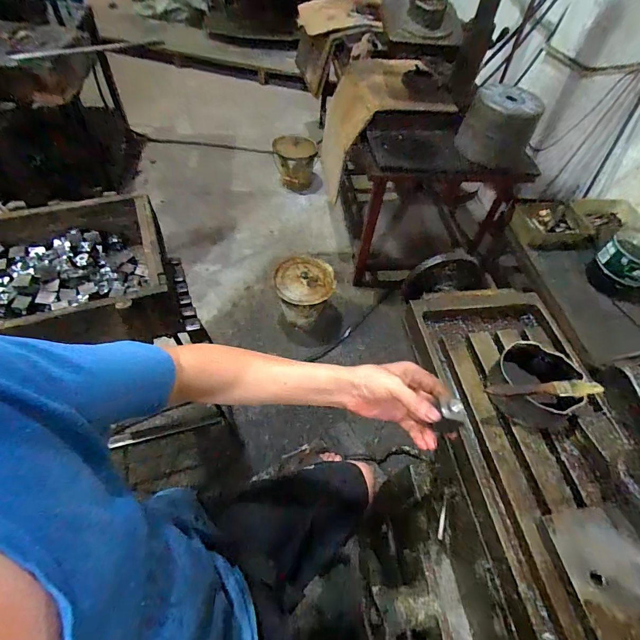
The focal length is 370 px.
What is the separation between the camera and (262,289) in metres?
1.76

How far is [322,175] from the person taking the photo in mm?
2411

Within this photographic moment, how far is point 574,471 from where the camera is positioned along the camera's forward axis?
0.47 meters

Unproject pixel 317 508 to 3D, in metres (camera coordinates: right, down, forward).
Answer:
(-0.004, 0.303, 0.599)

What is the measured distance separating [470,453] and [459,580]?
208 millimetres

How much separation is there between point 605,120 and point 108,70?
245.6 cm

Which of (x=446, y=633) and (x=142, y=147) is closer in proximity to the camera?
(x=446, y=633)

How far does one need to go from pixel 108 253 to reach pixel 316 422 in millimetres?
904

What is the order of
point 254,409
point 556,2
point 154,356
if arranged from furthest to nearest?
point 556,2, point 254,409, point 154,356

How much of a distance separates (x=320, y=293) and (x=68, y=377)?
1.21 meters

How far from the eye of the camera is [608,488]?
18.20 inches

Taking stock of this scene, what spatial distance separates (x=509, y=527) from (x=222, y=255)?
1668 millimetres

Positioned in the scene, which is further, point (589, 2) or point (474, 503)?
point (589, 2)

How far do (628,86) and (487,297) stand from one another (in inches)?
64.19

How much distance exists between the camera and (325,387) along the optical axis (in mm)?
430

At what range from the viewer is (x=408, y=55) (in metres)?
1.51

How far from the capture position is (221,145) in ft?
8.28

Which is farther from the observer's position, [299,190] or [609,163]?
[299,190]

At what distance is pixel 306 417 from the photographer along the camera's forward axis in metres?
1.40

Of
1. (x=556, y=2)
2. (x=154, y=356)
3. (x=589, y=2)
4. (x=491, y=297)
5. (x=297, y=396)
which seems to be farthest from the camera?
(x=556, y=2)

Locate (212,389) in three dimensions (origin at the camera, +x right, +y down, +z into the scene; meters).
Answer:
(-0.124, 0.080, 0.429)

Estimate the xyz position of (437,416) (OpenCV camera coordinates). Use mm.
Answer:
(126, 103, 397)

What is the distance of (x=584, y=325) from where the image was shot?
48.68 inches
